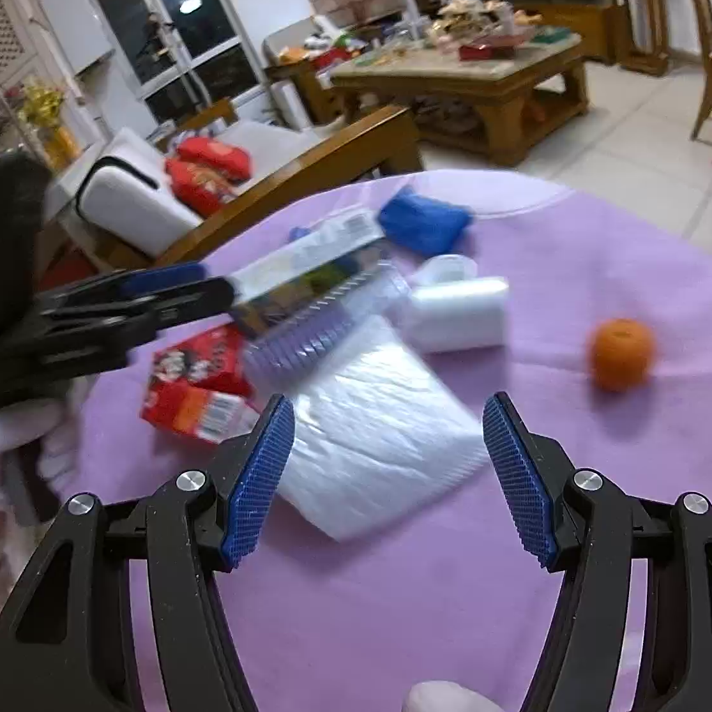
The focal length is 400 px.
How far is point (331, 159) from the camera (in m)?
0.980
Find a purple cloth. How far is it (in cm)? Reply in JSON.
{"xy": [443, 595], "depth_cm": 15.2}
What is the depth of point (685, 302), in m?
0.198
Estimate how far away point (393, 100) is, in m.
2.292
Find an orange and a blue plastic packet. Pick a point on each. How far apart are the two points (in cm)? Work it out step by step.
Orange: at (621, 344), depth ≈ 18.1 cm
Blue plastic packet: at (418, 223), depth ≈ 30.8 cm
Offset in the image plane ≈ 13.0 cm
Depth offset = 30.8 - 18.1 = 12.7 cm
Distance = sqrt(offset in the image plane^2 + depth offset^2) = sqrt(13.0^2 + 12.7^2) = 18.2 cm
